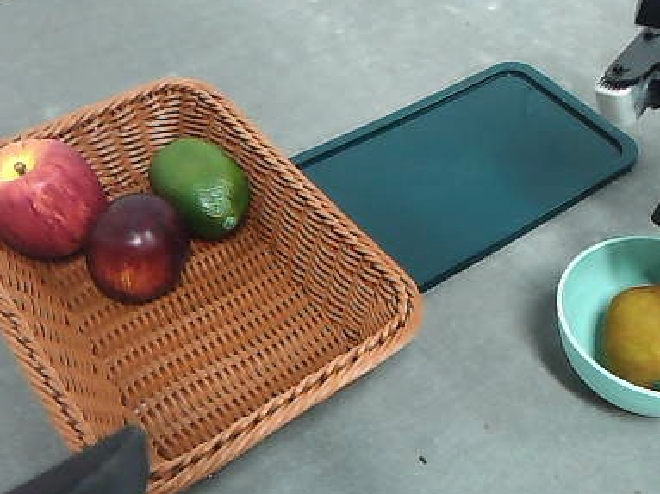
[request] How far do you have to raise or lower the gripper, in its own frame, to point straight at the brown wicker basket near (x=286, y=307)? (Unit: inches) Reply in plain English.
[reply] In gripper coordinates, the vertical correction needed to align with the brown wicker basket near (x=286, y=307) is 5.5 inches down.
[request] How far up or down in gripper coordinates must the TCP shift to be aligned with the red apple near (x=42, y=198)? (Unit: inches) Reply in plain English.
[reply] For the arm to point straight at the red apple near (x=42, y=198), its up/down shift in the gripper's frame is 2.5 inches down.
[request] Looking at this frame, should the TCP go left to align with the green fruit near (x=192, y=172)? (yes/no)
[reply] yes
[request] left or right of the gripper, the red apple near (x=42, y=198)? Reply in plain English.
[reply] The red apple near (x=42, y=198) is positioned to the gripper's left.
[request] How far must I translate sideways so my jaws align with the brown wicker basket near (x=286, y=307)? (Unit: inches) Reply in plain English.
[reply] The arm's lateral step to align the jaws with the brown wicker basket near (x=286, y=307) is 4.0 inches left.
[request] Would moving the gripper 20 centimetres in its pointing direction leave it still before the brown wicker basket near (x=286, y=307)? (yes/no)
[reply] yes
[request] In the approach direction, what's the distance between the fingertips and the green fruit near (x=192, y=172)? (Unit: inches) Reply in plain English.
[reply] The forward distance from the fingertips along the gripper's axis to the green fruit near (x=192, y=172) is 15.4 inches.
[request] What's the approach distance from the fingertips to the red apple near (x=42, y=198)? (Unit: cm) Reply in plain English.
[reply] The gripper's remaining advance to be level with the red apple near (x=42, y=198) is 35.4 centimetres.
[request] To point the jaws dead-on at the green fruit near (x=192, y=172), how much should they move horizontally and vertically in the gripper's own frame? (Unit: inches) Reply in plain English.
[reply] The alignment correction needed for the green fruit near (x=192, y=172) in the gripper's own frame is 6.4 inches left and 2.2 inches down.
